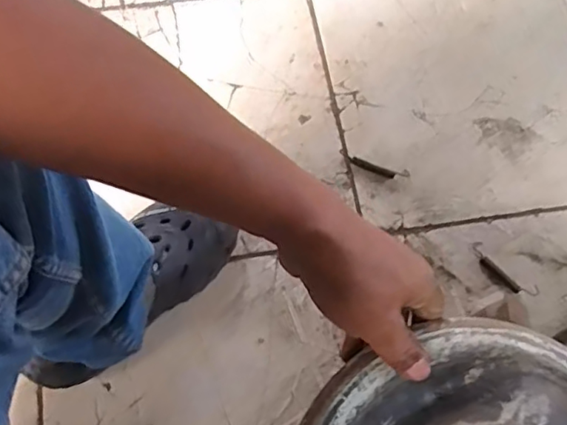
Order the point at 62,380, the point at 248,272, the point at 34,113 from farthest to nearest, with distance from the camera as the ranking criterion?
the point at 248,272
the point at 62,380
the point at 34,113

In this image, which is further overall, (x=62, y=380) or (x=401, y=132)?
(x=401, y=132)

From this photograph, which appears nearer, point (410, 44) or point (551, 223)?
point (551, 223)

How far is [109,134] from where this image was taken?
0.244 m

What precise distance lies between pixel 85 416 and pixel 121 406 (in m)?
0.040

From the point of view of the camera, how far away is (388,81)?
0.796 meters

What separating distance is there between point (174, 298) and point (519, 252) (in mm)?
434

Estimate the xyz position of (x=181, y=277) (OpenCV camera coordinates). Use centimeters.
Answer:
(-11.6, 7.4, 65.3)

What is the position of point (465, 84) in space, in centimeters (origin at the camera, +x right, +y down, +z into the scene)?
(25.5, -18.1, 80.2)

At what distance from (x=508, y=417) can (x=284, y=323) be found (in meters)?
0.344

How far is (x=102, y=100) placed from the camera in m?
0.238

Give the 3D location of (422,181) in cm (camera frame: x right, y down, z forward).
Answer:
(18.4, -4.1, 75.4)

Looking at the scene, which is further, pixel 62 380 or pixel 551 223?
pixel 551 223

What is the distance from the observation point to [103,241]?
440 mm

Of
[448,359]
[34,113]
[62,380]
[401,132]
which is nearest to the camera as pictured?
[34,113]

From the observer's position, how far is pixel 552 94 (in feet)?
2.644

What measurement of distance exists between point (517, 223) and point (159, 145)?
60.3 centimetres

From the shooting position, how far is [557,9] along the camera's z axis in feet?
2.810

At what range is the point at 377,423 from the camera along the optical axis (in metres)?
0.366

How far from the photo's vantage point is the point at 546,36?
0.839 meters

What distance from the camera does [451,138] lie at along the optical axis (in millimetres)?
778

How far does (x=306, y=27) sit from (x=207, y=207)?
0.614 metres

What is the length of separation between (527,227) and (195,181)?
0.587 m
